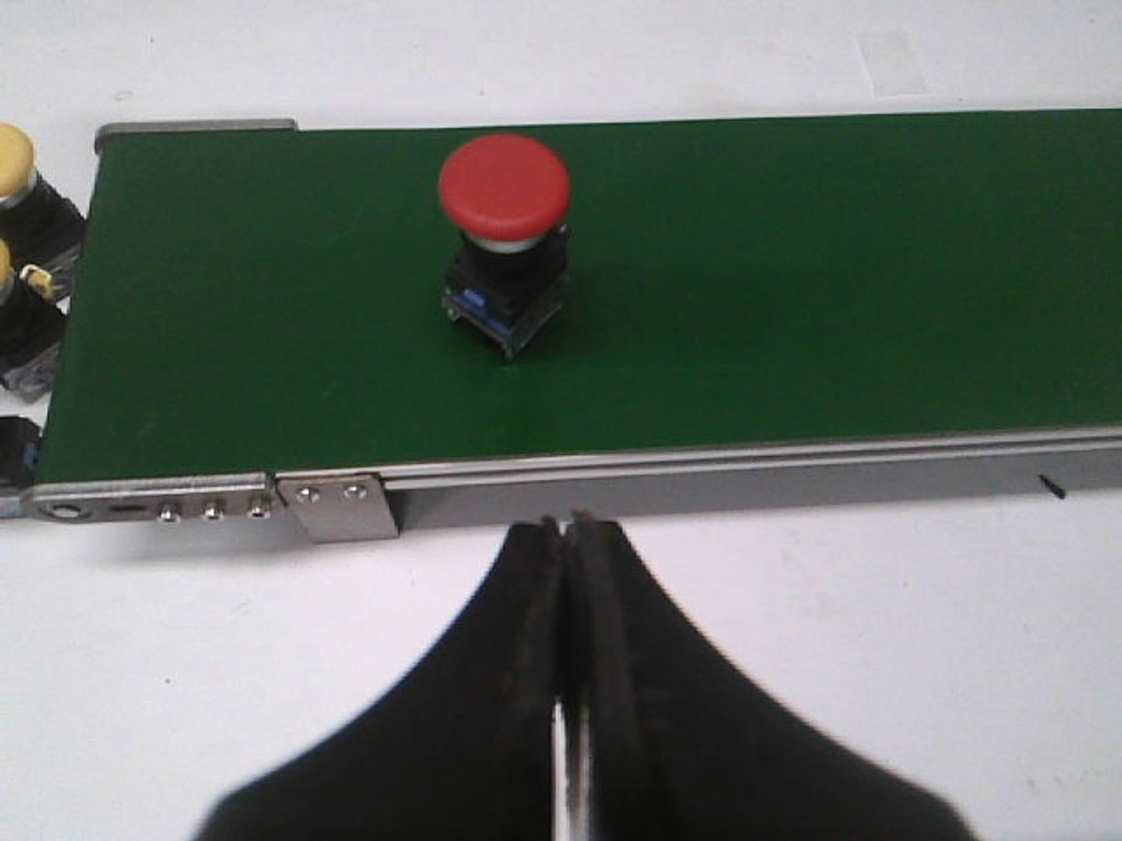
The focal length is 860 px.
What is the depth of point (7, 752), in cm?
30.7
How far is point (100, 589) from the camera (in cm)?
33.4
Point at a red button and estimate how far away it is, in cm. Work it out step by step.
Pixel: (504, 183)
Edges: (439, 187), (568, 187)
Apparent size = 568 − 439 = 129 px
True size ≈ 3.8 cm
Distance from the camera = focal length × true size / apparent size = 860 × 3.8 / 129 = 25.3 cm
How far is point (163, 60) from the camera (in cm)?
45.7
